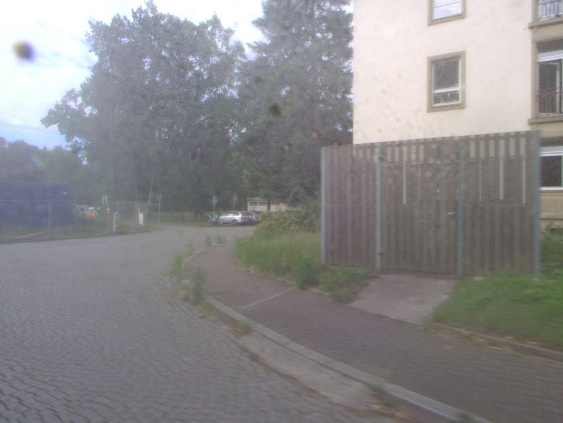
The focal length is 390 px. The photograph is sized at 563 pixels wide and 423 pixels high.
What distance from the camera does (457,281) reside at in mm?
6757

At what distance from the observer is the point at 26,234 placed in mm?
21706

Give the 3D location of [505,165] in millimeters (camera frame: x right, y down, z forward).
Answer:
(3833, -761, 6365)

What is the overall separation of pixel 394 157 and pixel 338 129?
622 inches

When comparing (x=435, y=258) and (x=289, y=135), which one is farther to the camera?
(x=289, y=135)

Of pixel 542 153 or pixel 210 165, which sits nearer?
pixel 542 153

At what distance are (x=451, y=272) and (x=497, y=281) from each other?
1.24 m

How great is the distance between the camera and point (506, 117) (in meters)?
14.5

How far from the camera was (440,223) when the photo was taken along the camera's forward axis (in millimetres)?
6913

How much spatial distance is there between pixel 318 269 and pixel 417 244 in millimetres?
1964

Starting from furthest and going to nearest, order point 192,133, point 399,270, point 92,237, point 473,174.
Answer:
point 192,133
point 92,237
point 399,270
point 473,174

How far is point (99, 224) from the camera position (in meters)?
28.9

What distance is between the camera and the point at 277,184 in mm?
19514

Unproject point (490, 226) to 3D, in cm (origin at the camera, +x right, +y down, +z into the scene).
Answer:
(365, 26, 652)

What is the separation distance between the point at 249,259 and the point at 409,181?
473 cm

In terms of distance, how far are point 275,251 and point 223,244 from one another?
329 inches

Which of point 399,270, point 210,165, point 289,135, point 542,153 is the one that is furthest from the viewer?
point 210,165

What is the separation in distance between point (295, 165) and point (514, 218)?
551 inches

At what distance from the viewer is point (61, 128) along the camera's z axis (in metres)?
65.7

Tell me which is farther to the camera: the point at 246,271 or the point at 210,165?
the point at 210,165

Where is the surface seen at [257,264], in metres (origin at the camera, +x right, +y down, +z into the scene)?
(-0.53, 1.19, 9.30)

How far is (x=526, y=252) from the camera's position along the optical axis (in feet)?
20.4

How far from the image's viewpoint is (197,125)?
46.9 metres
